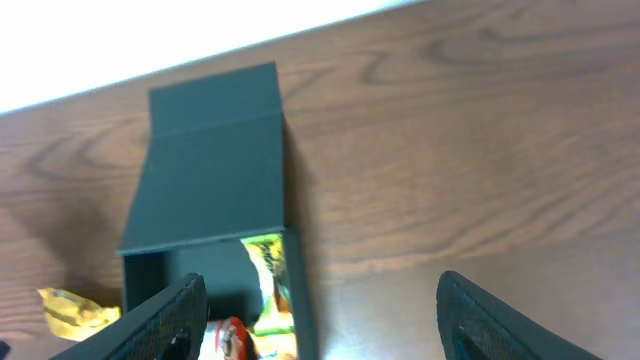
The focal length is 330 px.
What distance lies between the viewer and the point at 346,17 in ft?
1.52

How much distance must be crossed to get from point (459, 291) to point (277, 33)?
0.47 m

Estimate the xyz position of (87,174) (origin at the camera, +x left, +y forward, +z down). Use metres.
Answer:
(0.348, 0.487, -0.006)

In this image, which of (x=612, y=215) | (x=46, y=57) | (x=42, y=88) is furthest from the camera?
(x=42, y=88)

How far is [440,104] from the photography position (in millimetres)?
427

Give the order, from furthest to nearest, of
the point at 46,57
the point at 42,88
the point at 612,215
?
the point at 42,88 → the point at 46,57 → the point at 612,215

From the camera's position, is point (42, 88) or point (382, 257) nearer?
point (382, 257)

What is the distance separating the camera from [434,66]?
43.5 centimetres

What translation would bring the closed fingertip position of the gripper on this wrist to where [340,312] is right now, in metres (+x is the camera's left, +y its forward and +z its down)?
(-0.030, 0.312, 0.134)

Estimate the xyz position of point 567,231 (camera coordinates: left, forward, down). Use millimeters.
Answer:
(-299, 383, 63)

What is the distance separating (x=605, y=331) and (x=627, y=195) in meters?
0.16

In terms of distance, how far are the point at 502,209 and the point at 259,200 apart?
0.30m

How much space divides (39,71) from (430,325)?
0.64 metres

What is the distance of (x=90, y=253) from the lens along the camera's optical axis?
1.533ft

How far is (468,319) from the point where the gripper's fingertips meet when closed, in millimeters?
41

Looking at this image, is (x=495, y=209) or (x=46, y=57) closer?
(x=495, y=209)

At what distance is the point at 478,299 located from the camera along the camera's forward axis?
7.4 cm

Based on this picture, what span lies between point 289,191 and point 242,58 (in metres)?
0.21

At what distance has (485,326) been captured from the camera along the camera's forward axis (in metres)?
0.07

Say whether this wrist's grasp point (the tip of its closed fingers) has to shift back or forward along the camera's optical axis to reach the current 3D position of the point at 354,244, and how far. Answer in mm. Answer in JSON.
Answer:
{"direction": "forward", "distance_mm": 322}

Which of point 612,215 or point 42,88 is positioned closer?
point 612,215

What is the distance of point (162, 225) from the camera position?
382 millimetres

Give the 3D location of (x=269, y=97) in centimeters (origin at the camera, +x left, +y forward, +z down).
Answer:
(6.8, 46.2, -11.5)

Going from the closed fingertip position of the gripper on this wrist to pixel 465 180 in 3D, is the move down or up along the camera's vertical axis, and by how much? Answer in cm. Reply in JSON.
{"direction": "up", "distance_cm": 3.2}

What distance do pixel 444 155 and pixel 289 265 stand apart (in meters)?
0.24

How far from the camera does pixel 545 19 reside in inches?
16.67

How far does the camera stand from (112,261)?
461 millimetres
